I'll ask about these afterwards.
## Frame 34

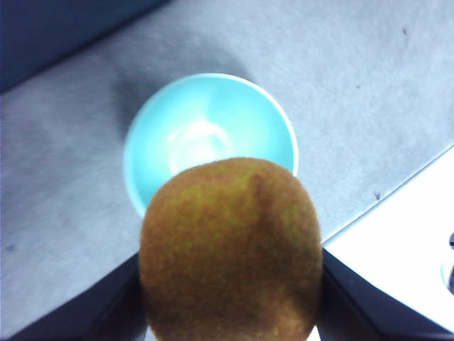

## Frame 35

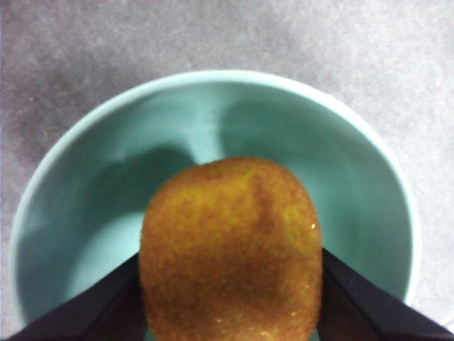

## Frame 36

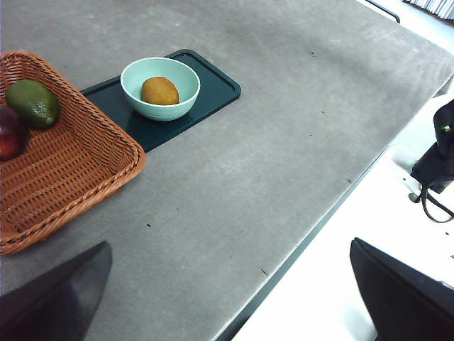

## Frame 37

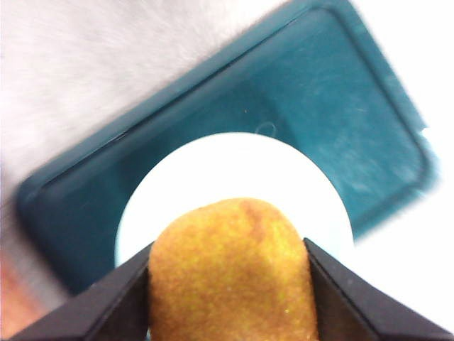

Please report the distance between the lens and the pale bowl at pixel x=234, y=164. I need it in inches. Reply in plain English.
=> The distance between the lens and the pale bowl at pixel x=234, y=164 is 6.9 inches.
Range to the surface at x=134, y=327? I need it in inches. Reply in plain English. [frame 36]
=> Relative to the camera, the surface at x=134, y=327 sits at a depth of 13.5 inches.
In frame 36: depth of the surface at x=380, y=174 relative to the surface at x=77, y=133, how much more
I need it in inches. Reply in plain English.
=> The surface at x=380, y=174 is farther from the camera than the surface at x=77, y=133 by 3.0 inches.
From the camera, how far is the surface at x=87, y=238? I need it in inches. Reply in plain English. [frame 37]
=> The camera sees the surface at x=87, y=238 at a depth of 8.5 inches.
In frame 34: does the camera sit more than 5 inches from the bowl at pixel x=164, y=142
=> Yes
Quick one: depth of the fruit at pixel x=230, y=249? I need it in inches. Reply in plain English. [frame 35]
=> The image puts the fruit at pixel x=230, y=249 at a depth of 3.3 inches.
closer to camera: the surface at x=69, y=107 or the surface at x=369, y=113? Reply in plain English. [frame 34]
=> Between the surface at x=69, y=107 and the surface at x=369, y=113, the one closer to the camera is the surface at x=69, y=107.
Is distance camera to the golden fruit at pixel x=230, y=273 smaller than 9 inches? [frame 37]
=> Yes
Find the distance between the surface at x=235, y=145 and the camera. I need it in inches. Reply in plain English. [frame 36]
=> The depth of the surface at x=235, y=145 is 20.7 inches.
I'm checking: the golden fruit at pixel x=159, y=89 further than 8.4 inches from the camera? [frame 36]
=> Yes
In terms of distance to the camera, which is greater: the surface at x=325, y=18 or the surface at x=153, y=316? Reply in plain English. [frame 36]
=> Given the surface at x=325, y=18 and the surface at x=153, y=316, the farther one from the lens is the surface at x=325, y=18.
